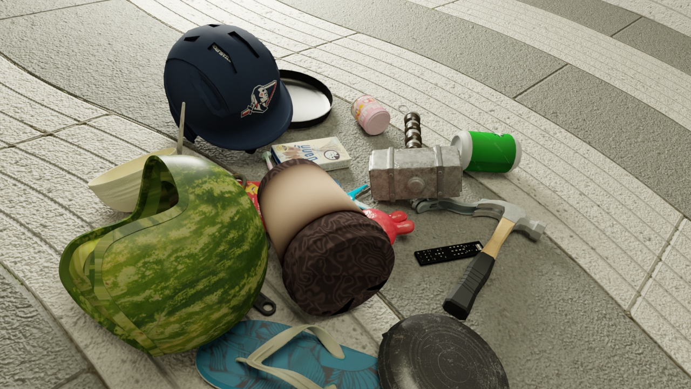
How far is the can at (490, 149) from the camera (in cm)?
109.5
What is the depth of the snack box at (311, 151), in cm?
103.1
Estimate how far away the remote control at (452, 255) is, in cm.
90.7
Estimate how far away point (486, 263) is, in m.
0.86
